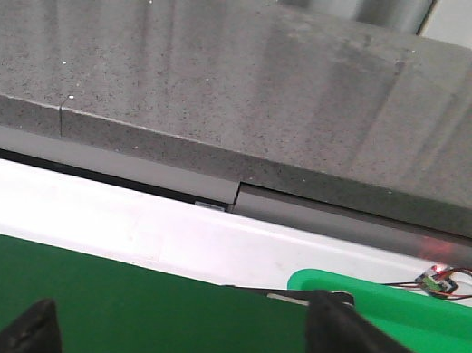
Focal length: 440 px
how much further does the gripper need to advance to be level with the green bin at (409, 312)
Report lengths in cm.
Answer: around 29.9 centimeters
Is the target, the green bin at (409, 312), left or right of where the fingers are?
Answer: right
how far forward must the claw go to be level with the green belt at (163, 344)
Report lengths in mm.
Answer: around 176 millimeters
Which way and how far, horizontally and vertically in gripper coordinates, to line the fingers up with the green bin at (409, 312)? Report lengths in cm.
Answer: 23.1 centimeters right, 19.4 centimeters down
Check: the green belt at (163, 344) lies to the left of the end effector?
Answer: yes
